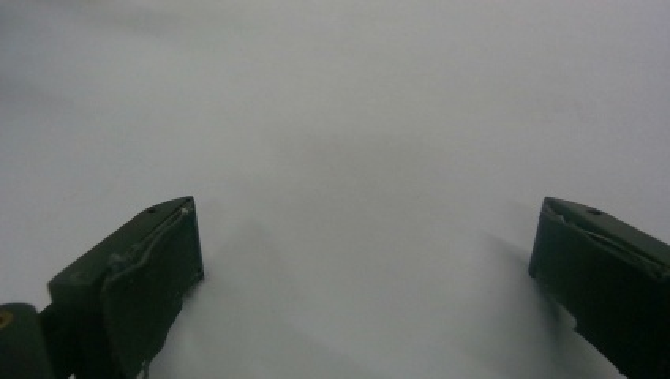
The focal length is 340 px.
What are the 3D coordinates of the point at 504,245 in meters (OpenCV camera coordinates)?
(0.052, 0.017, 0.103)

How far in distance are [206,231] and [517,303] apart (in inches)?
3.66

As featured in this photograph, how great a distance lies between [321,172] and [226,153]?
0.119 feet

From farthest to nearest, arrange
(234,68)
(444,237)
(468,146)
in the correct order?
(234,68) → (468,146) → (444,237)

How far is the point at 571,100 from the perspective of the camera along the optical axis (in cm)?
14.3

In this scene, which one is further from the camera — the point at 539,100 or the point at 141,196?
the point at 539,100

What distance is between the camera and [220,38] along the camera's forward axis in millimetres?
169

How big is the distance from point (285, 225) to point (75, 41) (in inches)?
5.92

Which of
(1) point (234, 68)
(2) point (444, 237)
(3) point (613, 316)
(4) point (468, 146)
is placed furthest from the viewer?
(1) point (234, 68)

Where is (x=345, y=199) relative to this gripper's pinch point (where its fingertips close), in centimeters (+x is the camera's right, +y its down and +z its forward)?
(-0.5, -0.5, 0.1)

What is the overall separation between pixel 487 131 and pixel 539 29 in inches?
3.52

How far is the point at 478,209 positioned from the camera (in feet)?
0.36

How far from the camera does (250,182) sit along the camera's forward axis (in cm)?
11.8

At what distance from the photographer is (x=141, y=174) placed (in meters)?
0.12

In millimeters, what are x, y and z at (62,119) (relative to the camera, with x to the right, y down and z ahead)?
(-107, -28, 135)

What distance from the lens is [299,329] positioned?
0.294 feet

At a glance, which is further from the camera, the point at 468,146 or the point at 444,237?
the point at 468,146

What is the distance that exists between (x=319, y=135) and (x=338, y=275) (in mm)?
56

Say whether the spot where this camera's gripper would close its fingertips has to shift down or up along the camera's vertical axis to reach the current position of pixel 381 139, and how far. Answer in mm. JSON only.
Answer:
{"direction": "up", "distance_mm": 27}

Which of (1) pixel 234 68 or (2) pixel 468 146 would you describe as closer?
(2) pixel 468 146

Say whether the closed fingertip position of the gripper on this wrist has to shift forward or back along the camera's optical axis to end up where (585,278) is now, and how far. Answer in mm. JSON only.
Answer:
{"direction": "back", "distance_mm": 42}

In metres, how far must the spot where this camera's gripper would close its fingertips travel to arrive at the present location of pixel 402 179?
0.02

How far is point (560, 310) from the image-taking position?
0.09 meters

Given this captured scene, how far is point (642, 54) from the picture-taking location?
0.16m

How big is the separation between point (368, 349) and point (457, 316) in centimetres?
2.5

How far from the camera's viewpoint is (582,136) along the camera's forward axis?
13.0cm

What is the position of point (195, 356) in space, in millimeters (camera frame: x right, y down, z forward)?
(-35, 42, 86)
